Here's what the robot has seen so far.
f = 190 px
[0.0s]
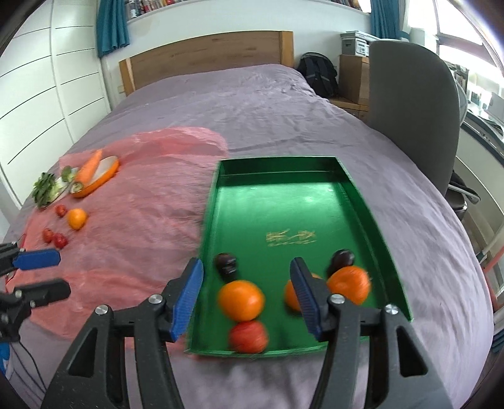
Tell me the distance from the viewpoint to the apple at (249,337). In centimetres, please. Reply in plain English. The z-distance from the camera to the apple at (249,337) is 13.7 centimetres.
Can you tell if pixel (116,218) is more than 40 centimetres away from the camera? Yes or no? No.
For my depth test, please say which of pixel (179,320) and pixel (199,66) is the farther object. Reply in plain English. As for pixel (179,320) and pixel (199,66), the farther away is pixel (199,66).
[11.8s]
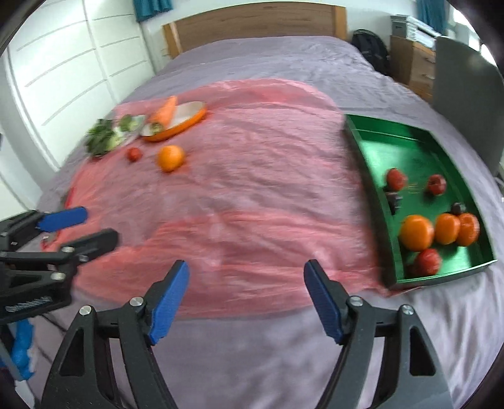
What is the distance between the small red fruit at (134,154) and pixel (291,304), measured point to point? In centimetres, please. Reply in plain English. Taking depth into account, the small red fruit at (134,154) and pixel (291,304) are 37.5 centimetres apart.
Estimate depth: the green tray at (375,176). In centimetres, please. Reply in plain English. The green tray at (375,176) sits 19.0 centimetres from the camera.
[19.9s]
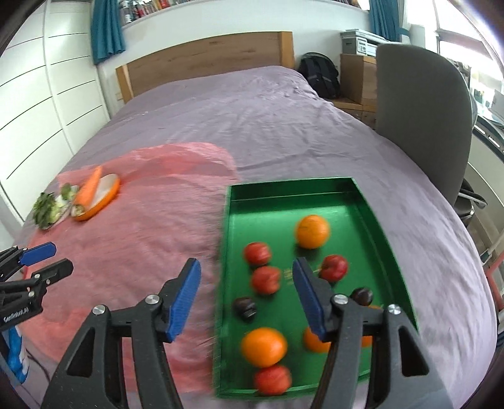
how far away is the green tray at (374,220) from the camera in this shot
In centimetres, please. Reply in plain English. The distance between the lens and the green tray at (374,220) is 23.3 centimetres.
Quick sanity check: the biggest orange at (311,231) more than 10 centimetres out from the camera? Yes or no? Yes.
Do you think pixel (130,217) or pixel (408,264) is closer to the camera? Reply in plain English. Of pixel (130,217) and pixel (408,264), the shallower in depth is pixel (408,264).
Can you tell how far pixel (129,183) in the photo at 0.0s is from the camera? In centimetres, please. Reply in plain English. From where the picture was taken, pixel (129,183) in the photo at 0.0s is about 34.4 centimetres away.
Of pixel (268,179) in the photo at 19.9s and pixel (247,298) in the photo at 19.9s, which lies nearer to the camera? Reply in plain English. Between pixel (268,179) in the photo at 19.9s and pixel (247,298) in the photo at 19.9s, the one more in the foreground is pixel (247,298) in the photo at 19.9s.
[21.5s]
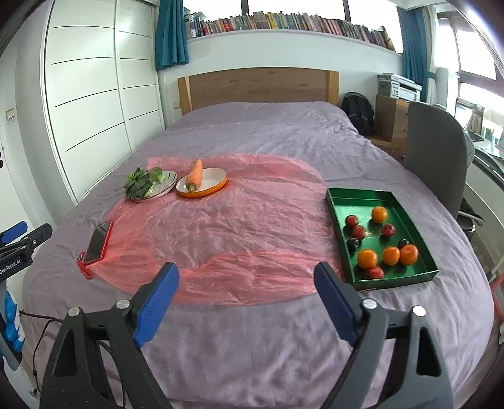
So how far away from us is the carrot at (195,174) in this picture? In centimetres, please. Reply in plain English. From where the picture was taken, the carrot at (195,174) is about 57.6 centimetres away.
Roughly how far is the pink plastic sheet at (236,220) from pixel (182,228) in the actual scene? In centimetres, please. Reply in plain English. The distance of the pink plastic sheet at (236,220) from pixel (182,228) is about 13.0 centimetres.
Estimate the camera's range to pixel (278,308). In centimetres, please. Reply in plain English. Seen from the camera, pixel (278,308) lies at a depth of 26.7 centimetres.
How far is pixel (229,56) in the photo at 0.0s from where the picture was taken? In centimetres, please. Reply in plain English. The estimated depth of pixel (229,56) in the photo at 0.0s from the camera is 120.5 centimetres.
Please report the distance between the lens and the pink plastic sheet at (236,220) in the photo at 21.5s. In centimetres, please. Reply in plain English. The scene depth at the pink plastic sheet at (236,220) in the photo at 21.5s is 43.6 centimetres.
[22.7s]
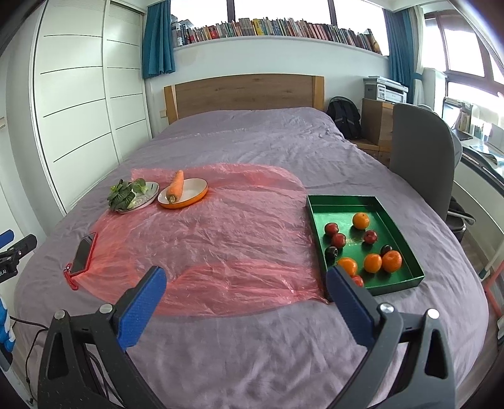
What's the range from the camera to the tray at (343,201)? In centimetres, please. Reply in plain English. From the lens, the tray at (343,201) is about 49.8 centimetres away.
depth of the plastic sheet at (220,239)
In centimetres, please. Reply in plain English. The distance between the camera and the plastic sheet at (220,239) comes out to 41.3 centimetres.
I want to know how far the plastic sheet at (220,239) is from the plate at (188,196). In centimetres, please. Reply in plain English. The 3D distance between the plastic sheet at (220,239) and the plate at (188,196) comes to 23.9 centimetres.
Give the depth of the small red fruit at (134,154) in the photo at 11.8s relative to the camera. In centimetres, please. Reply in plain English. The small red fruit at (134,154) in the photo at 11.8s has a depth from the camera of 33.2 centimetres.
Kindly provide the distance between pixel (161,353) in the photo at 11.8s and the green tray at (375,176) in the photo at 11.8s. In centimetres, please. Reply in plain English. The distance from pixel (161,353) in the photo at 11.8s to the green tray at (375,176) in the photo at 11.8s is 29.6 centimetres.
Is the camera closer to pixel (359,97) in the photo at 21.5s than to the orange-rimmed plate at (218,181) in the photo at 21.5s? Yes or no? No.
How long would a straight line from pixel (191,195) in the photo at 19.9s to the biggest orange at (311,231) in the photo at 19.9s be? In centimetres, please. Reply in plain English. The distance of pixel (191,195) in the photo at 19.9s from the biggest orange at (311,231) in the photo at 19.9s is about 21.9 centimetres.
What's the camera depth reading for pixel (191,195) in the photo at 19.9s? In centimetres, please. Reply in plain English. The camera sees pixel (191,195) in the photo at 19.9s at a depth of 34.3 centimetres.
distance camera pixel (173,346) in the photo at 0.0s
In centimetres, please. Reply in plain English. Pixel (173,346) in the photo at 0.0s lies at roughly 14.6 centimetres from the camera.
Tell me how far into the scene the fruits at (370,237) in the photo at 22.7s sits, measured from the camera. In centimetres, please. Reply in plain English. The estimated depth of the fruits at (370,237) in the photo at 22.7s from the camera is 35.9 centimetres.
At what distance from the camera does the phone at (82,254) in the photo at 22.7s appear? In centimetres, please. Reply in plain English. Looking through the camera, the phone at (82,254) in the photo at 22.7s is about 38.9 centimetres away.
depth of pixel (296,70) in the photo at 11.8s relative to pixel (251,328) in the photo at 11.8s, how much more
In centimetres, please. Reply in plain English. Along the optical axis, pixel (296,70) in the photo at 11.8s lies beyond pixel (251,328) in the photo at 11.8s by 45.9 centimetres.
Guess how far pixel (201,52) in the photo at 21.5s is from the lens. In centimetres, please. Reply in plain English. The distance from the camera to pixel (201,52) in the photo at 21.5s is 140.6 centimetres.
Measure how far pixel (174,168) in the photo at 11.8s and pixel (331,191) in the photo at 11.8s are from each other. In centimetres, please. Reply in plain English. From pixel (174,168) in the photo at 11.8s to pixel (331,191) in the photo at 11.8s it is 23.5 centimetres.
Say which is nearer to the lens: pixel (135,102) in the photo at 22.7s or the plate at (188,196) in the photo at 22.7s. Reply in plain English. Weighing pixel (135,102) in the photo at 22.7s against the plate at (188,196) in the photo at 22.7s for camera distance, the nearer is the plate at (188,196) in the photo at 22.7s.
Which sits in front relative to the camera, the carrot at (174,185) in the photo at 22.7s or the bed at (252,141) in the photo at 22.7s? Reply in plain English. In the comparison between the carrot at (174,185) in the photo at 22.7s and the bed at (252,141) in the photo at 22.7s, the closer to the camera is the carrot.
